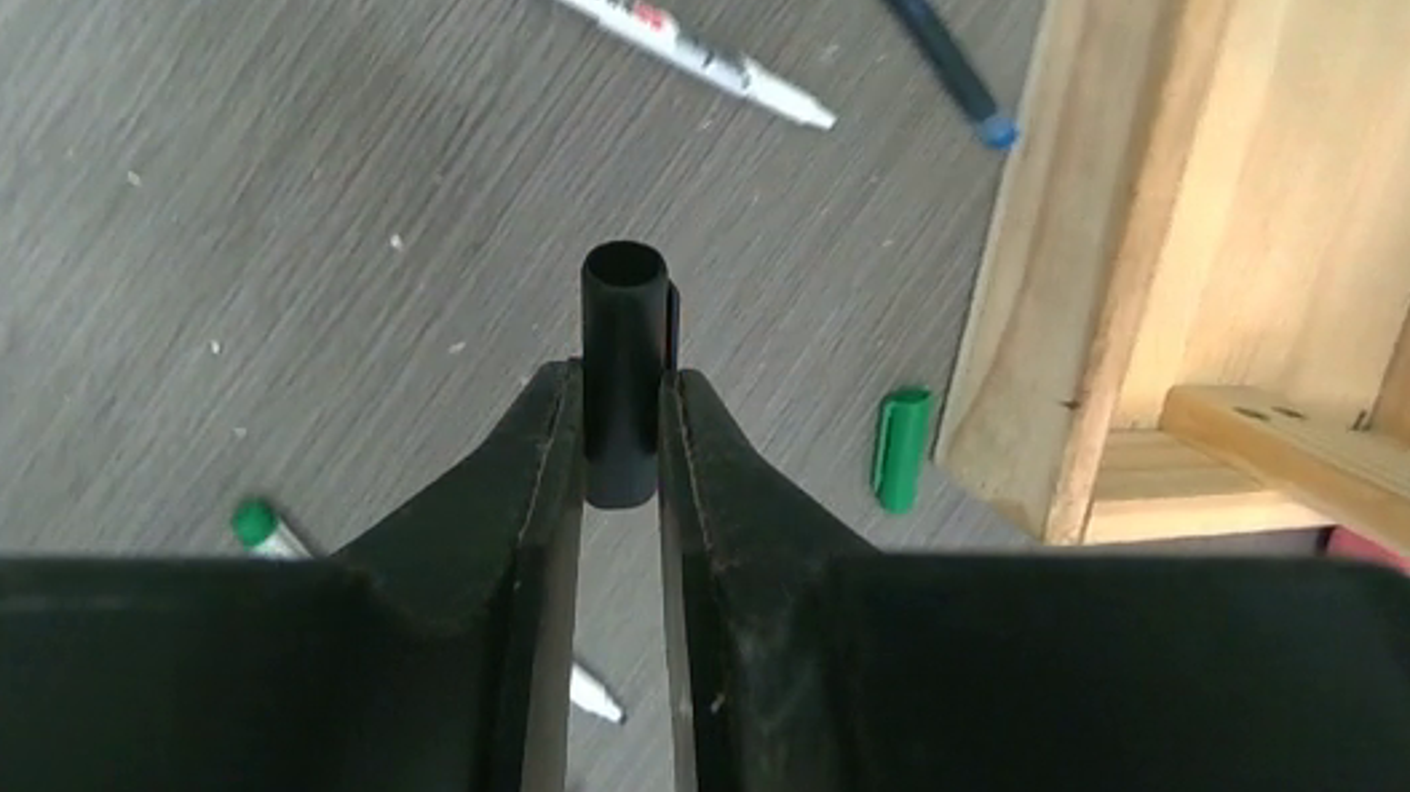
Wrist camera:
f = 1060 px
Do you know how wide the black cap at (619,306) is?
1.0 cm
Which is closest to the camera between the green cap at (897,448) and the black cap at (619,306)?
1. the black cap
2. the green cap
1. the black cap
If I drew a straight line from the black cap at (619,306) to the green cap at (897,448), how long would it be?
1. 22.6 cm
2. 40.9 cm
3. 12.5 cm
1. 22.6 cm
